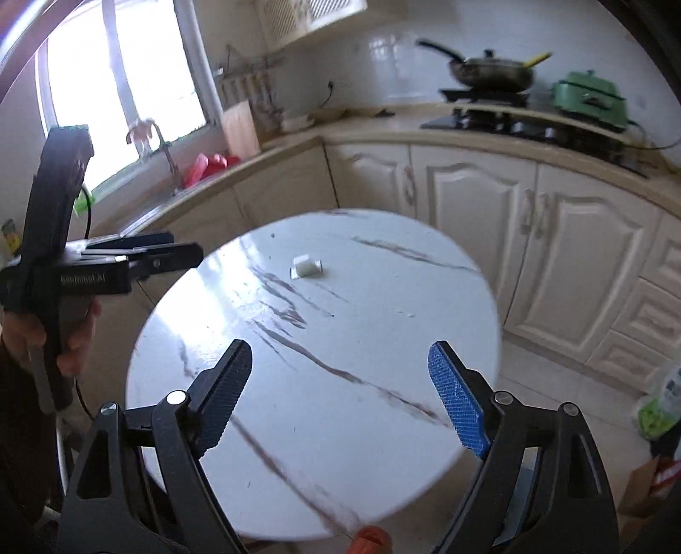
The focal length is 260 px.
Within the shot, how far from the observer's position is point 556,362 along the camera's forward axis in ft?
2.51

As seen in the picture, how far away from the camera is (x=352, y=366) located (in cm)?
26.5

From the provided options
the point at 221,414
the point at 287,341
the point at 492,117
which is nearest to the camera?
the point at 221,414

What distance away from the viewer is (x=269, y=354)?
11.90 inches

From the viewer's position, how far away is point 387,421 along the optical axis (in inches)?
8.22

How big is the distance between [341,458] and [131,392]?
13.23 inches

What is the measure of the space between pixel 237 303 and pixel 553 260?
2.735ft

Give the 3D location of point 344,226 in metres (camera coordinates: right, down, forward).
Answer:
(0.014, -0.091, 0.496)

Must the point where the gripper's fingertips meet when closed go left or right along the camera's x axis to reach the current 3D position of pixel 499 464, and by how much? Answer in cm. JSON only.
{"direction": "right", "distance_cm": 4.0}

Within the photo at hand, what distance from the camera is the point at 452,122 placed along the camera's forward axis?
0.74 m

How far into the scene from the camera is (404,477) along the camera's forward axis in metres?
0.16

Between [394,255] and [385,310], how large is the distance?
111 millimetres

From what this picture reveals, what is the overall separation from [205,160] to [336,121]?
2.454 feet

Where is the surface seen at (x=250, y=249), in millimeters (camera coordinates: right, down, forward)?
(-179, -53, 521)

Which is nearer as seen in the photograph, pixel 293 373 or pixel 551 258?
pixel 293 373

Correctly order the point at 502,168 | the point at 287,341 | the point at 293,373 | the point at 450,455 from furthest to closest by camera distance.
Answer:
the point at 502,168 > the point at 287,341 > the point at 293,373 > the point at 450,455

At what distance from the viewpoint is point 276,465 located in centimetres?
19.4

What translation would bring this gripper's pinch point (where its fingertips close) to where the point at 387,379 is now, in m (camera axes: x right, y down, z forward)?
(0.048, 0.067, 0.114)

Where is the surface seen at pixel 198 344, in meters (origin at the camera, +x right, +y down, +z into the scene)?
(-0.205, 0.101, 0.339)

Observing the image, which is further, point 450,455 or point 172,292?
point 172,292

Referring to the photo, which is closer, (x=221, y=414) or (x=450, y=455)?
(x=221, y=414)

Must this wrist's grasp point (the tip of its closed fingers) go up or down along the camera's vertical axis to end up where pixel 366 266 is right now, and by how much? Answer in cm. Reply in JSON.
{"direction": "up", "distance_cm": 4.9}

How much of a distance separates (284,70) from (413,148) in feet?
3.72

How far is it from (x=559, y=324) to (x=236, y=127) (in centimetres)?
152.1

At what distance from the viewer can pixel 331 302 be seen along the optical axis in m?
0.35

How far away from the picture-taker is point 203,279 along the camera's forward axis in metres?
0.48

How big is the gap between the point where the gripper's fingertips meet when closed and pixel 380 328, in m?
0.17
